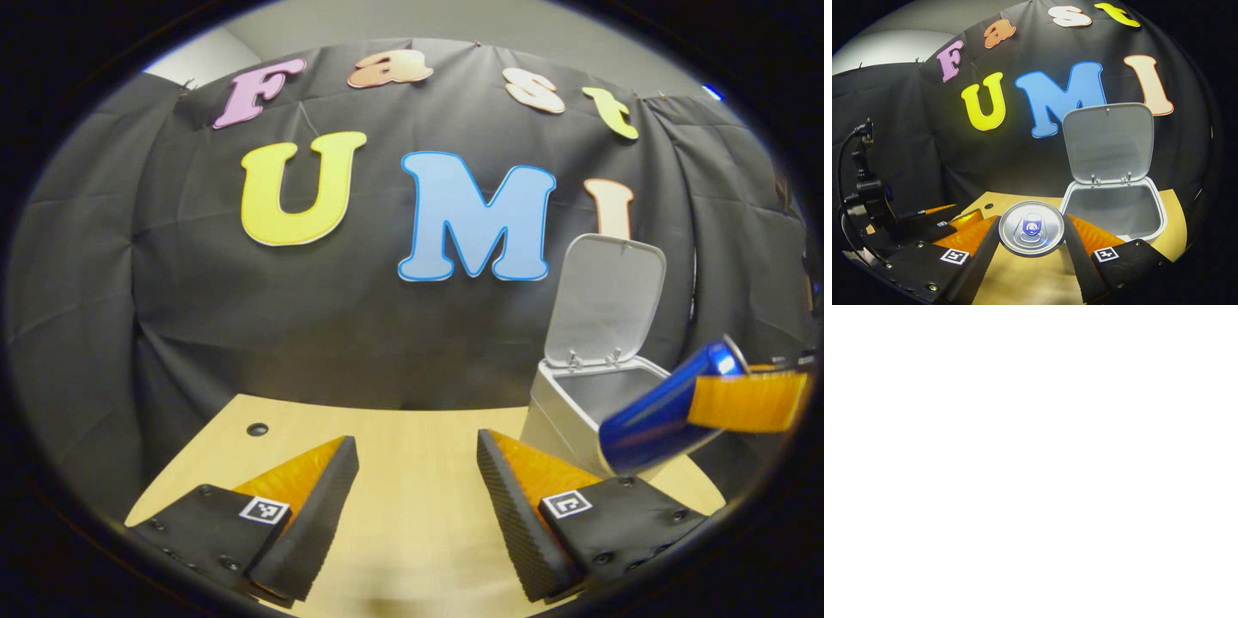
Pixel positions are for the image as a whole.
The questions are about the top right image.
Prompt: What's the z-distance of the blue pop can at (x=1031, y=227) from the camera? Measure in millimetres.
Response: 114

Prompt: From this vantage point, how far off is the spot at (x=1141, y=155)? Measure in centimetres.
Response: 26

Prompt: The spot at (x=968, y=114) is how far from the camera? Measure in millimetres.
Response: 671

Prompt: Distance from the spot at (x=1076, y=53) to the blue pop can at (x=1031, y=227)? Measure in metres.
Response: 0.64

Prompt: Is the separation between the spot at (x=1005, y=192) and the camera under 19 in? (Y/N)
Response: N

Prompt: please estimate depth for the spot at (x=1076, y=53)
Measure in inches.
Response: 17

